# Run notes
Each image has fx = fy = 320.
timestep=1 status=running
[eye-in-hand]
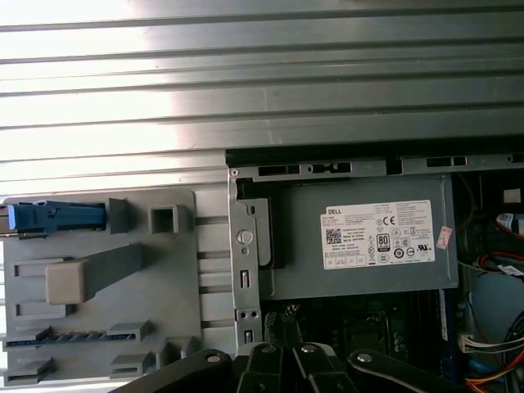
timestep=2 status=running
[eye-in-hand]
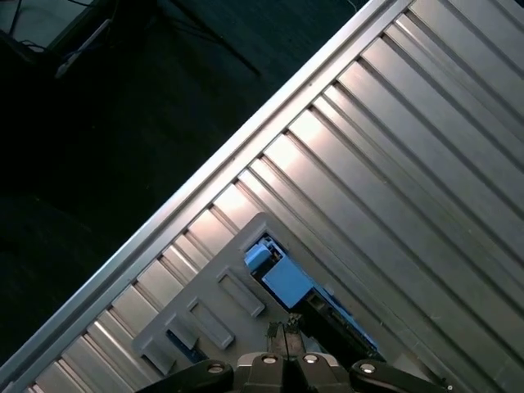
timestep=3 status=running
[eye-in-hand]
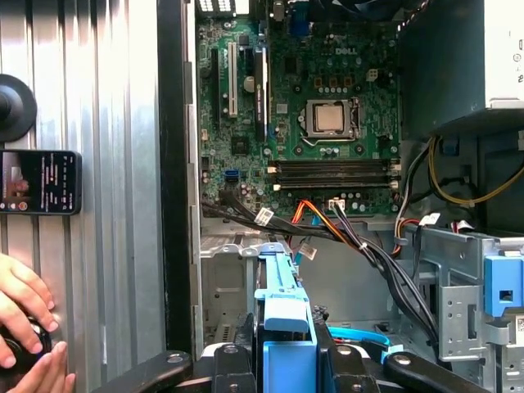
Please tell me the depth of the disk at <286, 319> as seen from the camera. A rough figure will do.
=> 12 cm.
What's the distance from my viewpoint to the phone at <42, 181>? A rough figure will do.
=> 39 cm.
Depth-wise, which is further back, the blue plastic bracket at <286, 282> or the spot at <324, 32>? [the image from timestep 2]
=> The spot at <324, 32>.
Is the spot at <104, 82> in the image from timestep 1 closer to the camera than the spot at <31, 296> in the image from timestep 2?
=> Yes.
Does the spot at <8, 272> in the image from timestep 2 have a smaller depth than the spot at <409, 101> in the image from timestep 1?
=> No.
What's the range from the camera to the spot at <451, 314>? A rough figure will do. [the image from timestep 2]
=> 35 cm.
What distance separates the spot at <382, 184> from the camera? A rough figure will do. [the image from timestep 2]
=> 36 cm.
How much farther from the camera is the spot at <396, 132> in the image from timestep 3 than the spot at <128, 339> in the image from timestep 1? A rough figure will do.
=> 6 cm.
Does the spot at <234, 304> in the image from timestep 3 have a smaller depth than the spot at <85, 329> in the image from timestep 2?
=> No.
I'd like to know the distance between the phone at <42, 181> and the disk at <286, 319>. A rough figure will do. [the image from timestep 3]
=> 40 cm.
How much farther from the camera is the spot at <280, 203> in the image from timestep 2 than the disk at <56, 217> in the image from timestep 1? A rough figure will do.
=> 11 cm.
